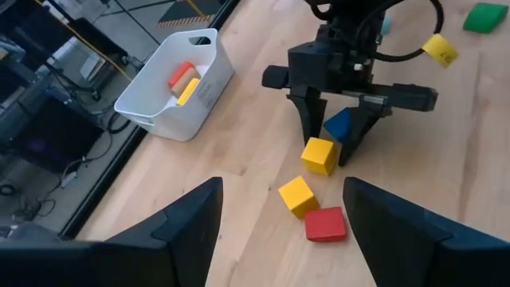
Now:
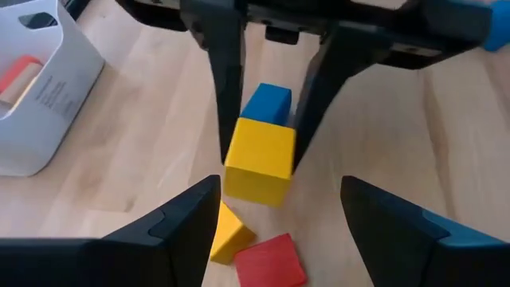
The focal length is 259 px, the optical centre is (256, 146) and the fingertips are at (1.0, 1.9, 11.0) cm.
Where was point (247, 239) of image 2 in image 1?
[314, 205]
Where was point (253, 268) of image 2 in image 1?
[315, 223]
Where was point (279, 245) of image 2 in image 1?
[332, 213]
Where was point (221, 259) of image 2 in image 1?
[296, 213]
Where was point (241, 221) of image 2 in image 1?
[312, 192]
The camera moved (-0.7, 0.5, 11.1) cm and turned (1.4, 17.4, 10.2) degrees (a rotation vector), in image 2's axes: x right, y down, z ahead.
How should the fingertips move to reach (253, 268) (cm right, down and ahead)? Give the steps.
Same point in image 1: (315, 223)
Lens distortion: small
With the camera's turn undone = (315, 223) rotated by (-1.4, -17.4, -10.2) degrees = (249, 223)
Shift in y = 223 − 268 = -45 px
Pixels from centre = 223 − 146 = 77 px
Depth = (focal length × move down − pixels from centre × move ahead) / shift = (259 × 0.5 − 77 × 11.1) / (-45) = (129.5 − 854.7) / (-45) = -725.2 / (-45) = 16.1 cm
Right of the camera = (x − centre x) × depth / focal length = (253 − 256) × 16.1 / 259 = -0.2 cm
Down from the camera = (y − centre y) × depth / focal length = (268 − 146) × 16.1 / 259 = 7.6 cm
From the fingertips = (right, down, depth) − fingertips = (-0.2, 7.6, 16.1) − (1.0, 1.9, 11.0) = (-1.2, 5.7, 5.1) cm
Between the fingers? no
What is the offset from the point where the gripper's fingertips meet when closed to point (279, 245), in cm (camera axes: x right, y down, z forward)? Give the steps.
Same point in image 1: (332, 213)
Lens distortion: small
With the camera's turn undone = (332, 213) rotated by (-1.4, -17.4, -10.2) degrees = (263, 209)
Shift in y = 209 − 245 = -36 px
Pixels from centre = 209 − 146 = 63 px
Depth = (focal length × move down − pixels from centre × move ahead) / shift = (259 × 0.5 − 63 × 11.1) / (-36) = (129.5 − 699.3) / (-36) = -569.8 / (-36) = 15.8 cm
Right of the camera = (x − centre x) × depth / focal length = (279 − 256) × 15.8 / 259 = 1.4 cm
Down from the camera = (y − centre y) × depth / focal length = (245 − 146) × 15.8 / 259 = 6.0 cm
From the fingertips = (right, down, depth) − fingertips = (1.4, 6.0, 15.8) − (1.0, 1.9, 11.0) = (0.4, 4.1, 4.8) cm
Between the fingers? no
